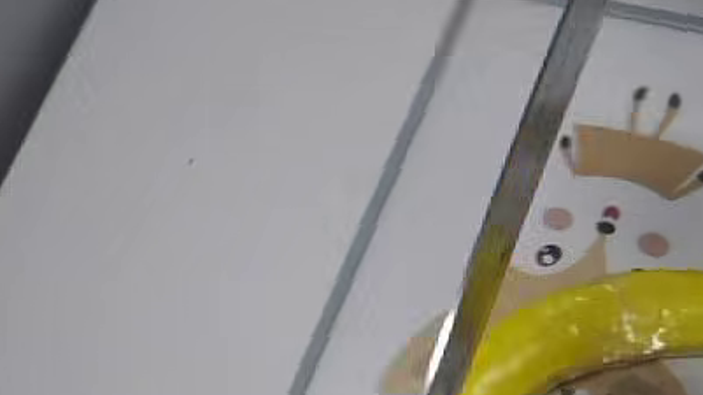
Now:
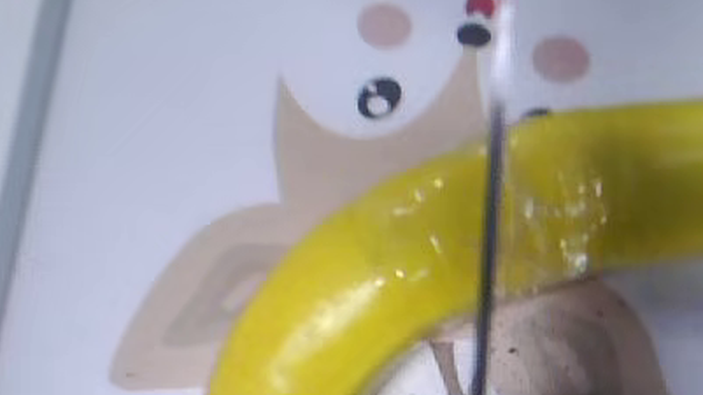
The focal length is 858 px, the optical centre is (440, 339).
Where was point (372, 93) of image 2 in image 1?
[545, 252]
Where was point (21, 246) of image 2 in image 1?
[338, 313]
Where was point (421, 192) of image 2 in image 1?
[567, 303]
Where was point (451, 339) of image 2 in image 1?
[573, 387]
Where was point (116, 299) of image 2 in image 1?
[386, 347]
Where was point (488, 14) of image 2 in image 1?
[615, 218]
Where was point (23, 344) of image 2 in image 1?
[330, 367]
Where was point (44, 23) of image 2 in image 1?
[370, 198]
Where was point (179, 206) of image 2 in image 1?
[428, 301]
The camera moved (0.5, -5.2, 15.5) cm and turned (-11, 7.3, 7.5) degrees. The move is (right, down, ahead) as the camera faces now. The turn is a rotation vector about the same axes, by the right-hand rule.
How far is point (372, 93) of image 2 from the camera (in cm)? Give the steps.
Same point in image 1: (545, 252)
Lens distortion: small
Corrected for the turn = (545, 252) rotated by (11, -7.3, -7.5) degrees = (413, 75)
Disparity in x = 413 − 372 = 41 px
Pixels from centre = 413 − 440 = -27 px
Depth = (focal length × move right − pixels from centre × move ahead) ÷ disparity = (858 × 0.5 − (-27) × 15.5) ÷ 41 = (429 − (-418.5)) ÷ 41 = 847.5 ÷ 41 = 20.7 cm
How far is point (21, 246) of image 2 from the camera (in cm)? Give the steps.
Same point in image 1: (338, 313)
Lens distortion: small
Corrected for the turn = (338, 313) rotated by (11, -7.3, -7.5) degrees = (207, 164)
Disparity in x = 207 − 21 = 186 px
Pixels from centre = 207 − 440 = -233 px
Depth = (focal length × move right − pixels from centre × move ahead) ÷ disparity = (858 × 0.5 − (-233) × 15.5) ÷ 186 = (429 − (-3611.5)) ÷ 186 = 4040.5 ÷ 186 = 21.7 cm
